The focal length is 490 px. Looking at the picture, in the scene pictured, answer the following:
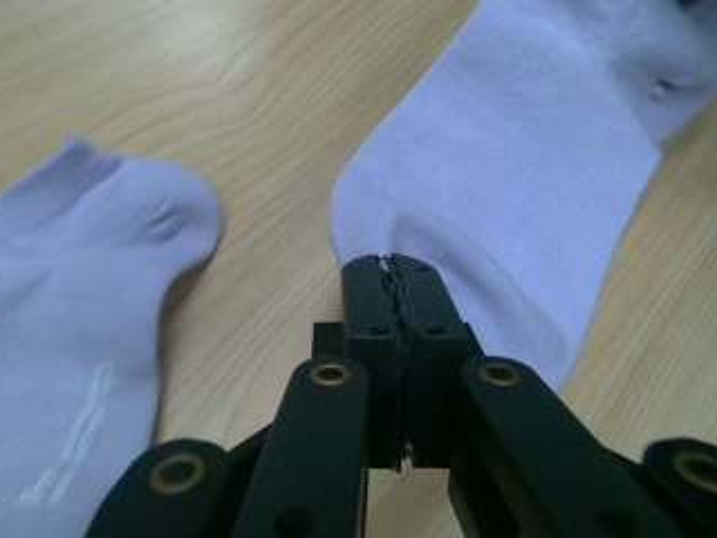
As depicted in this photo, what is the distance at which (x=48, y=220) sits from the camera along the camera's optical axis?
0.539 ft

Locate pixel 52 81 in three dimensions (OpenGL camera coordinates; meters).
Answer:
(-0.132, 0.081, -0.202)

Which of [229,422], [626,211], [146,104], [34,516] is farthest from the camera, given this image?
[146,104]

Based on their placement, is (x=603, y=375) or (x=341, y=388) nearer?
(x=341, y=388)

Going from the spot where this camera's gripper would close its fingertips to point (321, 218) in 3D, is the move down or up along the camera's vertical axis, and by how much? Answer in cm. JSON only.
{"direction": "up", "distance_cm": 2.6}

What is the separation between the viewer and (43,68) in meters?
0.206

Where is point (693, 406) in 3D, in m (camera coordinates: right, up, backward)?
(0.107, -0.044, -0.160)

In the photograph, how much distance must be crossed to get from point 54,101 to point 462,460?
214 mm

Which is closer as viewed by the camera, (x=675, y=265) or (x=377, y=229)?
(x=377, y=229)

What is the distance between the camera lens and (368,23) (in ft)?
0.775

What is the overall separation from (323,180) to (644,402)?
13.4 centimetres

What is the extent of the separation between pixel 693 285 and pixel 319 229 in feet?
0.450

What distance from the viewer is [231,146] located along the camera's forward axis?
0.636 feet

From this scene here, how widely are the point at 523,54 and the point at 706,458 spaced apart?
5.48 inches

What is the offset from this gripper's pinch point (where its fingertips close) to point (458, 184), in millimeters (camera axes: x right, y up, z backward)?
(24, 31, -26)

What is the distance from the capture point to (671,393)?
16.2 centimetres

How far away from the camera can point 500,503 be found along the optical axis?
0.065 meters

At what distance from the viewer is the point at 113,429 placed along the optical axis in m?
0.135

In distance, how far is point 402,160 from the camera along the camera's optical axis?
0.452 ft

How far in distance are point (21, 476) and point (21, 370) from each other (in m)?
0.033

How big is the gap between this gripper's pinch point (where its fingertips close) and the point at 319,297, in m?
0.056

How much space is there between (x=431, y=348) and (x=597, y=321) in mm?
116

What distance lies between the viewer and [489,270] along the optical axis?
12.4cm

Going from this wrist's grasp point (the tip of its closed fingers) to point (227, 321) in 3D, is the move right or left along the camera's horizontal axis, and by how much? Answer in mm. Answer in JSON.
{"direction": "left", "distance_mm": 48}

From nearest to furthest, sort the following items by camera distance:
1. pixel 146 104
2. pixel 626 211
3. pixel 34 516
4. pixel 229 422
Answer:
pixel 34 516 < pixel 229 422 < pixel 626 211 < pixel 146 104

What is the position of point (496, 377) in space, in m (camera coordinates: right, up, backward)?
(0.020, -0.016, -0.073)

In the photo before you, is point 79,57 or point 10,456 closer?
point 10,456
